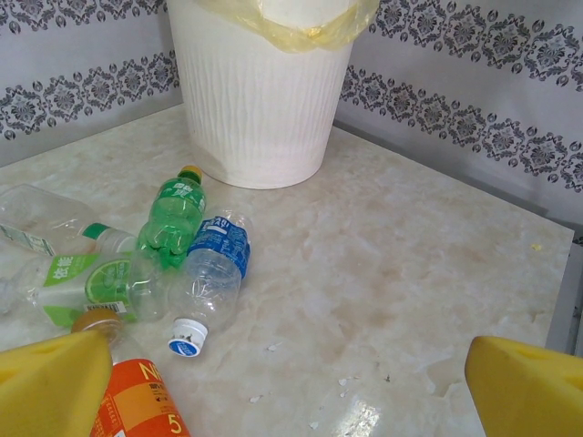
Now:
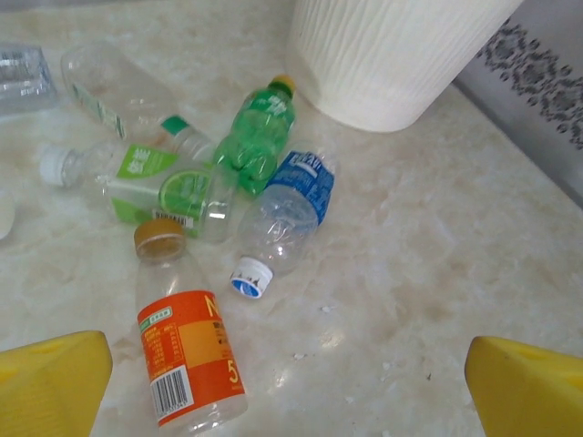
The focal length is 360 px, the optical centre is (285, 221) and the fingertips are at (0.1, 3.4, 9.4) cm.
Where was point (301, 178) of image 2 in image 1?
[211, 238]
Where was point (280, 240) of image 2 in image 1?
[203, 296]
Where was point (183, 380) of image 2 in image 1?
out of view
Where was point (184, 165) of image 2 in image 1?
[106, 259]
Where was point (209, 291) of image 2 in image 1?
[143, 359]
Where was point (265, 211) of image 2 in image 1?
[187, 276]
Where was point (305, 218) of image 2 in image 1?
[224, 270]
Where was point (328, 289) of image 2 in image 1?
[270, 330]
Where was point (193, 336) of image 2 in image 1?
[129, 400]
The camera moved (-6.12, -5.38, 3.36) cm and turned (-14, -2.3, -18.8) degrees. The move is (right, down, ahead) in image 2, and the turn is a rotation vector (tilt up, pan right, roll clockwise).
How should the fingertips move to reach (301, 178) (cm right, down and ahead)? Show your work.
Same point in image 1: (211, 238)
Lens distortion: small
Without the rotation = (211, 238) rotated by (14, 2.3, 18.8) degrees = (237, 128)
Shift in x = 237 − 301 = -64 px
Pixels from centre = 237 − 285 = -48 px
Depth = (focal length × move right − pixels from centre × move ahead) ÷ shift = (360 × (-6.12) − (-48) × 3.36) ÷ (-64) = (-2203.2 − (-161.28)) ÷ (-64) = -2041.92 ÷ (-64) = 31.9 cm
Right of the camera = (x − centre x) × depth ÷ focal length = (301 − 285) × 31.9 ÷ 360 = 1.4 cm
Down from the camera = (y − centre y) × depth ÷ focal length = (178 − 221) × 31.9 ÷ 360 = -3.8 cm
Offset = (right, down, depth) − fingertips = (1.4, -3.8, 31.9) − (0.1, 3.4, 9.4) = (1.3, -7.2, 22.5) cm
Between the fingers? no
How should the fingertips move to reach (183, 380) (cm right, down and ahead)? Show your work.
Same point in image 1: out of view, so can't triangulate
Estimated depth ≈ 22.0 cm
Right of the camera = (x − centre x) × depth ÷ focal length = (183 − 285) × 22.0 ÷ 360 = -6.2 cm
Down from the camera = (y − centre y) × depth ÷ focal length = (380 − 221) × 22.0 ÷ 360 = 9.7 cm
Offset = (right, down, depth) − fingertips = (-6.2, 9.7, 22.0) − (0.1, 3.4, 9.4) = (-6.3, 6.3, 12.6) cm
Between the fingers? no
